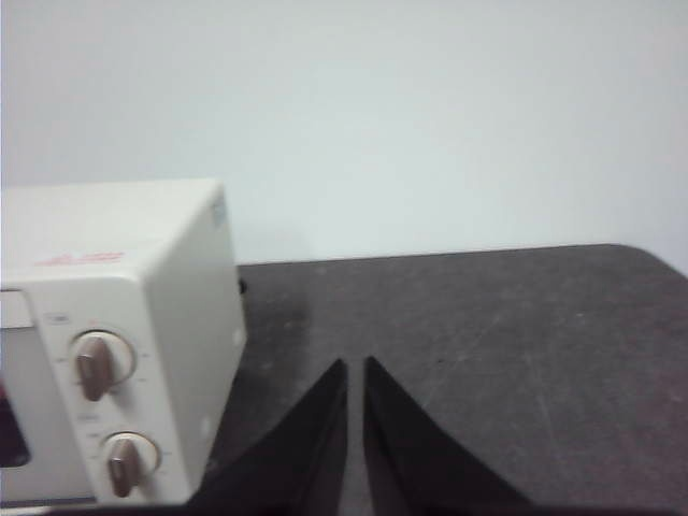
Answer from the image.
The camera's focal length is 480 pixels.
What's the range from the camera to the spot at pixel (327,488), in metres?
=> 0.088 metres
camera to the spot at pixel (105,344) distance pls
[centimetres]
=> 27.5 centimetres
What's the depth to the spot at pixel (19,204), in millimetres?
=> 389 millimetres
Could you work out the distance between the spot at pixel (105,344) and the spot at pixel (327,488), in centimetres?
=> 23.1 centimetres
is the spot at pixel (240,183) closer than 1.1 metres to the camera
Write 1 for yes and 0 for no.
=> 1
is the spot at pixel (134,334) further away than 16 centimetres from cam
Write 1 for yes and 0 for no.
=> 1
